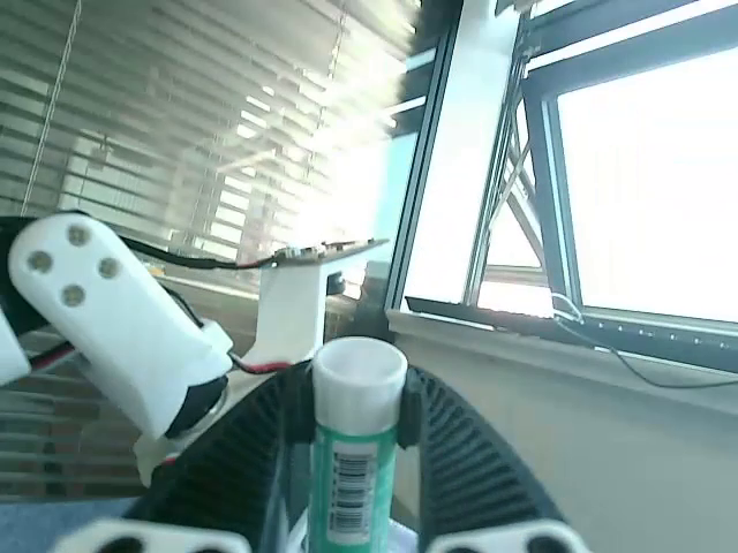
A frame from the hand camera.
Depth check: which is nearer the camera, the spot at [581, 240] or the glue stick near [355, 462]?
the glue stick near [355, 462]
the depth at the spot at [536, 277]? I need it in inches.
51.2 inches
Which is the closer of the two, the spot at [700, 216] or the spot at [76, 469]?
the spot at [76, 469]
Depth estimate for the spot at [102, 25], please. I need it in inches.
22.9 inches
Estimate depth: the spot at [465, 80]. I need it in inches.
34.9 inches
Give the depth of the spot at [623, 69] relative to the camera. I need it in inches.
32.4 inches
